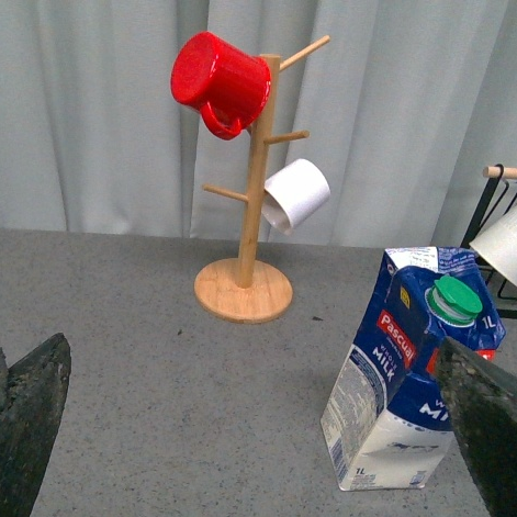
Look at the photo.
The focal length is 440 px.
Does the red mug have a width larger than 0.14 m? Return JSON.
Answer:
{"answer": false}
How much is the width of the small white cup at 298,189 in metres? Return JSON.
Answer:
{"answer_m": 0.061}
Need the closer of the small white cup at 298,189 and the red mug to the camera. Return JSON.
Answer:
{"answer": "red mug"}
